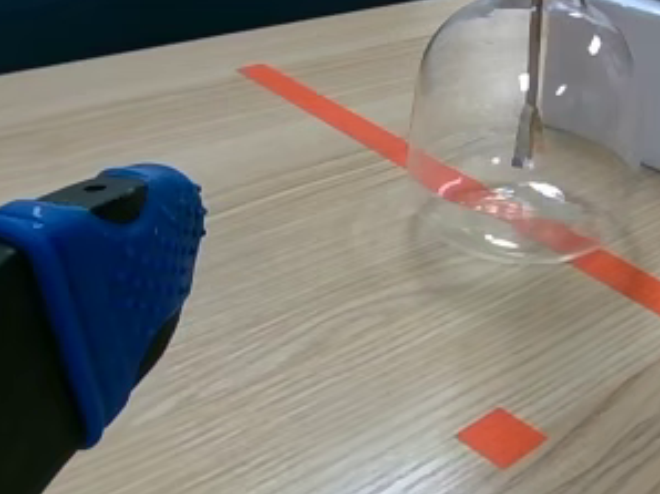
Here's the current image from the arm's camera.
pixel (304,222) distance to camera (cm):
37.2
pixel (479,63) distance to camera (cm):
30.6
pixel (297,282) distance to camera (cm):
33.3
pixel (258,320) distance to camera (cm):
31.4
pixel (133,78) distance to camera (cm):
51.9
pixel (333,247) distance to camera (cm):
35.6
